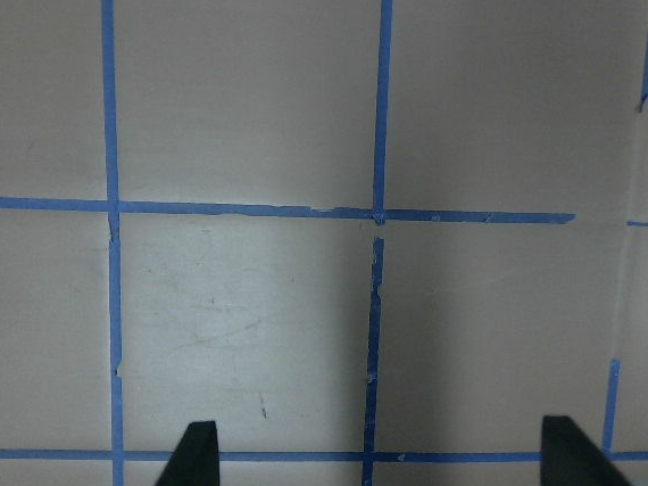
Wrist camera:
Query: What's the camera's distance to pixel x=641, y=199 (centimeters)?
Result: 49.1 cm
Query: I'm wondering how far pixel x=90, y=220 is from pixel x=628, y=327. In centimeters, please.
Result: 51.8 cm
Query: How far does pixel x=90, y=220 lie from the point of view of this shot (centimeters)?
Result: 47.9 cm
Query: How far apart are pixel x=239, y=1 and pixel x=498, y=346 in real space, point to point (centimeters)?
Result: 39.5 cm
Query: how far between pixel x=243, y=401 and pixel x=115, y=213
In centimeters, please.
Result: 21.1 cm
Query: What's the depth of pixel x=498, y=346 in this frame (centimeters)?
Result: 50.7 cm
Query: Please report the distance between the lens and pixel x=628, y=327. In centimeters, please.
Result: 50.8 cm
